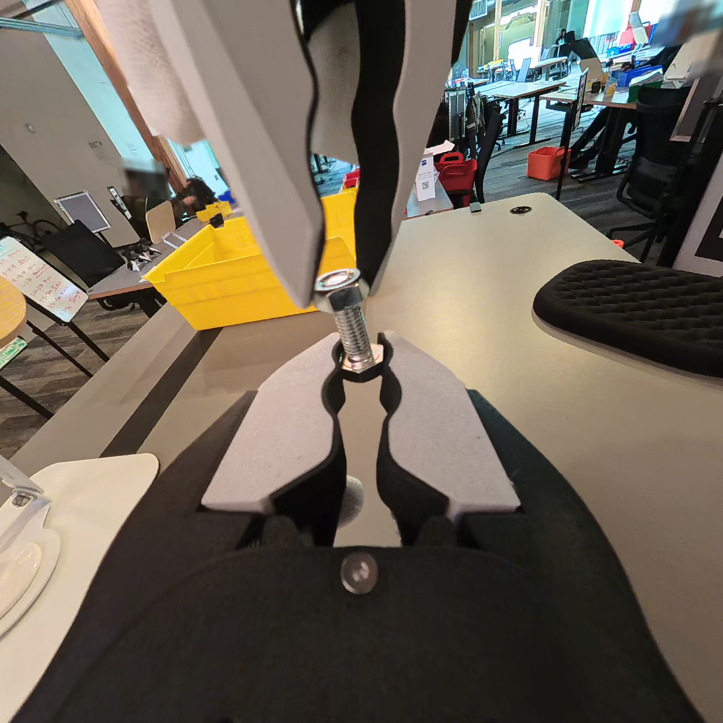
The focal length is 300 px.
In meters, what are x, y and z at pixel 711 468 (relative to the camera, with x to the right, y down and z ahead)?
(0.223, 0.068, 0.193)

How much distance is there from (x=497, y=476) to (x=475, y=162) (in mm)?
2706

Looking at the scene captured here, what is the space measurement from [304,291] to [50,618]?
31.2 centimetres

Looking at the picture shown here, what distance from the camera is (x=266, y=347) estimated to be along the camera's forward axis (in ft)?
1.343

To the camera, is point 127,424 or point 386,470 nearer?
point 386,470

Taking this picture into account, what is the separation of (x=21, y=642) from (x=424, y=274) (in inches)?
20.66

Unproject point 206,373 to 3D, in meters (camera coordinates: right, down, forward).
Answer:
(-0.203, 0.016, 0.397)

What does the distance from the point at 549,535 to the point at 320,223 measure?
0.083 metres

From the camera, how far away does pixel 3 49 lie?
4330 millimetres

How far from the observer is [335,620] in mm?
44

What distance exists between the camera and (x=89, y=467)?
1.032ft

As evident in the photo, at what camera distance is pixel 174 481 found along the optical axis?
6.7 centimetres

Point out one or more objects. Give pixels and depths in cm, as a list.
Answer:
- bolt (350, 321): 10.1 cm
- yellow bin (234, 278): 40.5 cm
- nut (362, 365): 10.9 cm
- tabletop (508, 352): 30.6 cm

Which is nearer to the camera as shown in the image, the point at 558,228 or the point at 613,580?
the point at 613,580

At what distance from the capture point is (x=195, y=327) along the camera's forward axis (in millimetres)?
477

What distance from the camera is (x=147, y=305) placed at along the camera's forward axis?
2227 millimetres

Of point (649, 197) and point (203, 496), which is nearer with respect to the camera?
point (203, 496)

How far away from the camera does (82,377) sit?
2.756 m
